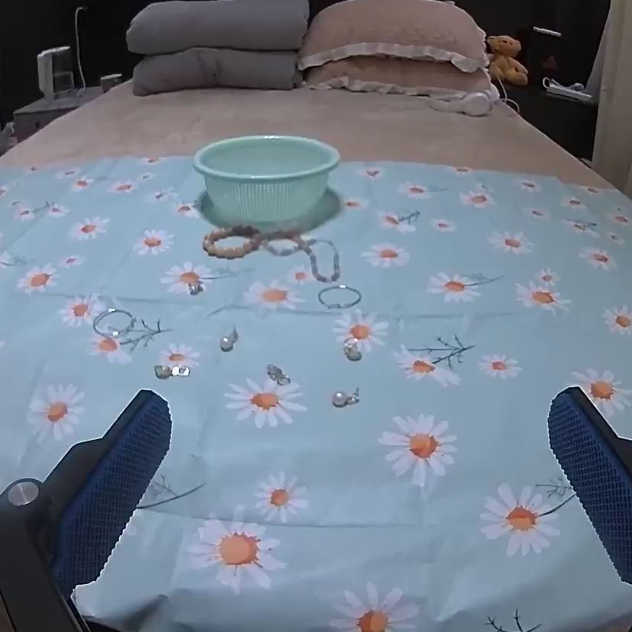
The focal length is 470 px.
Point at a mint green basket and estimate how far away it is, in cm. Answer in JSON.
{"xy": [265, 184], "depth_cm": 57.2}
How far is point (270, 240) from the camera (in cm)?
60.0
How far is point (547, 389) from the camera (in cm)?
39.3
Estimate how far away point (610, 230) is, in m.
0.713
